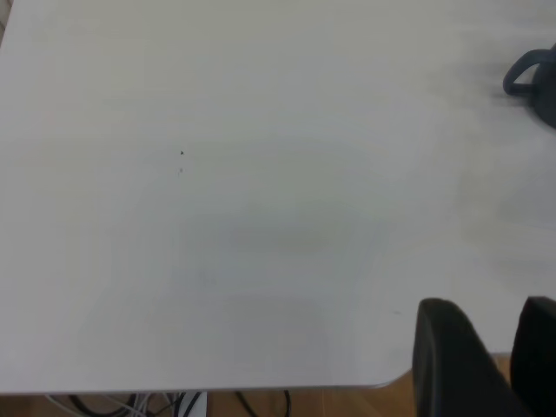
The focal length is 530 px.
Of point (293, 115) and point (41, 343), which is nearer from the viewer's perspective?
point (41, 343)

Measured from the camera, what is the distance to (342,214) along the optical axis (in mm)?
520

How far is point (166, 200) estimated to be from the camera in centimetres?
52.8

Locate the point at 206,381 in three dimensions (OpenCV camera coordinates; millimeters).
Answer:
(-65, 141, 452)

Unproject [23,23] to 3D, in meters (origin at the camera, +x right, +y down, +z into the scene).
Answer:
(-0.307, -0.226, 0.634)

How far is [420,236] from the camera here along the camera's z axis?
0.509 meters

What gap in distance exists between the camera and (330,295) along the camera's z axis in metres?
0.484

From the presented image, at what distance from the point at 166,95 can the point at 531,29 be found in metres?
0.427

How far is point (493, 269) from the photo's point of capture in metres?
0.494

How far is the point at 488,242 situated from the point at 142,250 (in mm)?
328

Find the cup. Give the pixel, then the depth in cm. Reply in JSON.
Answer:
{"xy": [532, 75], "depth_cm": 58.8}

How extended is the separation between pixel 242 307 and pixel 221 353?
0.044 meters

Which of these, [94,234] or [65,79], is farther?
[65,79]

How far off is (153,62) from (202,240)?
0.231 metres

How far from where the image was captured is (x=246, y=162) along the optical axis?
547 millimetres

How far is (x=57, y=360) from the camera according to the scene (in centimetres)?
46.1

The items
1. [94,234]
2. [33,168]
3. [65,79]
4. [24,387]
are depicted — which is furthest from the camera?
[65,79]

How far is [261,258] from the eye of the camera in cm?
50.1
